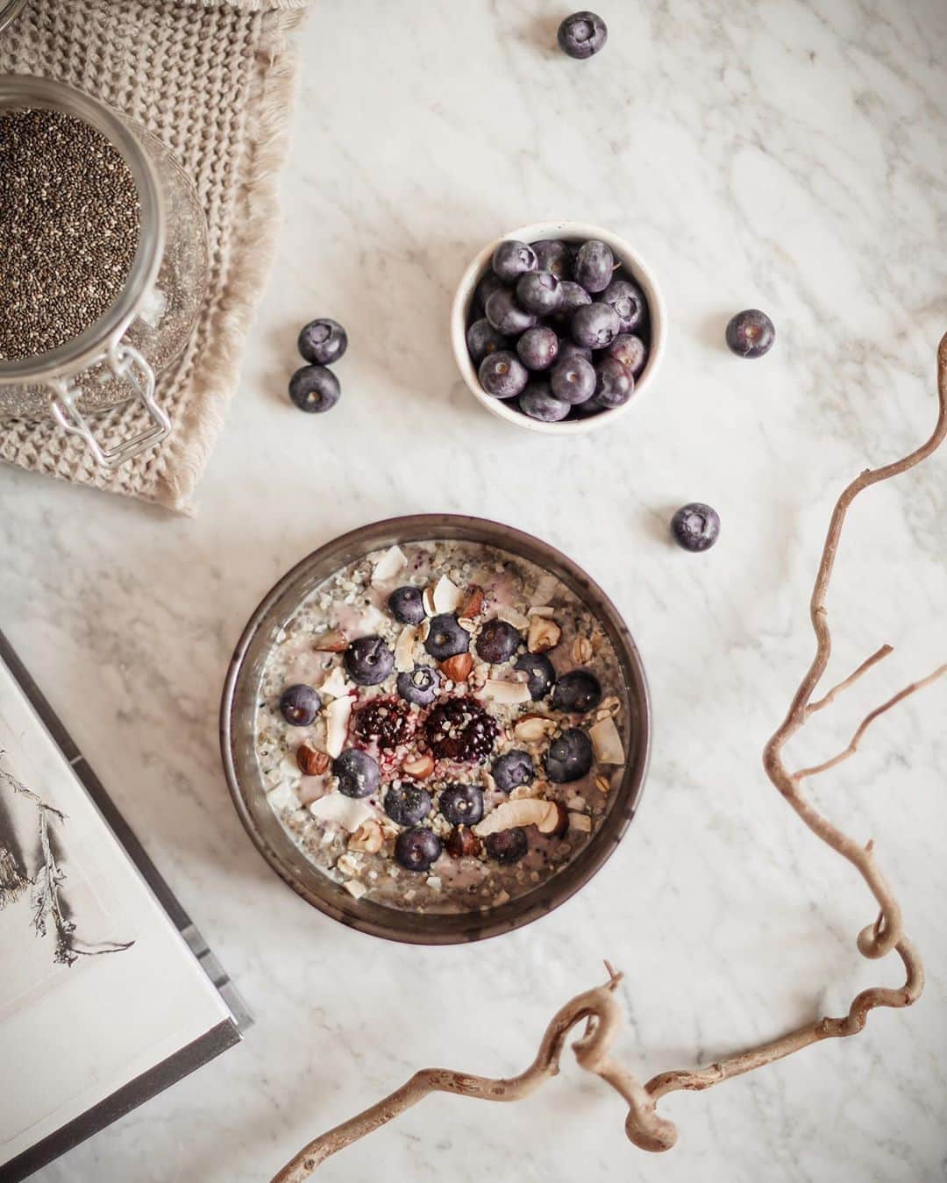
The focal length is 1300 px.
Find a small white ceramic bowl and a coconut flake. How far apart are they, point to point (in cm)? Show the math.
Small white ceramic bowl: pixel (569, 237), depth ≈ 41.6 cm
Coconut flake: pixel (519, 816), depth ≈ 42.4 cm
Difference in the image plane ≈ 18.7 cm
Depth difference = 42.4 - 41.6 = 0.8 cm
Straight-line distance = √(difference in the image plane² + depth difference²) = √(18.7² + 0.8²) = 18.7 cm
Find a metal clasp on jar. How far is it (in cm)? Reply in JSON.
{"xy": [139, 392], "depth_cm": 37.3}
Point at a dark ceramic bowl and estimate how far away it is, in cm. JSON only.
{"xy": [270, 823], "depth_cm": 41.5}
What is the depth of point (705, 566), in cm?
44.0
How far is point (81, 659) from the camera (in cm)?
44.3
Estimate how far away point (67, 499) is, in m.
0.440
